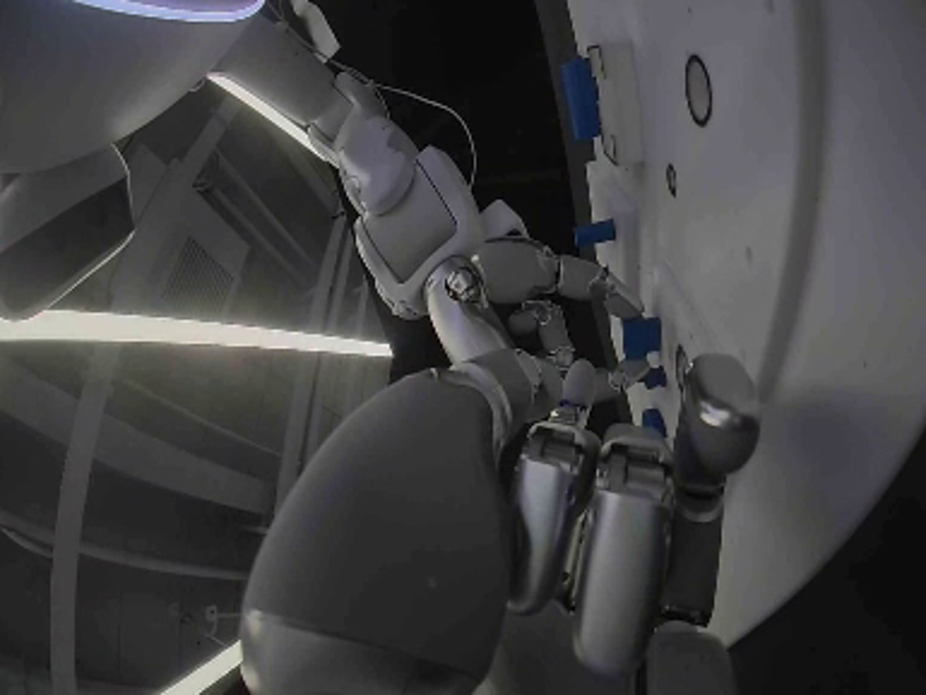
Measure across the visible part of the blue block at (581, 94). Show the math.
Actual span ~ 5.4 cm
Edge pixels: (574, 58), (591, 138)
Span in pixels = sqrt((591 - 574)**2 + (138 - 58)**2) = 82 px
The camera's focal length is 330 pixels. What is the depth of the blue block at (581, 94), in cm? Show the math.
Depth = focal length * actual span / span in pixels = 330 * 5.4 / 82 = 21.7 cm
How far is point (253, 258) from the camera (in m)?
2.581
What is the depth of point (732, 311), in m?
0.092
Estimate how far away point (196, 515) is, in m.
1.801
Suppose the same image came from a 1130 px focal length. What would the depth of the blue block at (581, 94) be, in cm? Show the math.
Depth = focal length * actual span / span in pixels = 1130 * 5.4 / 82 = 74.4 cm
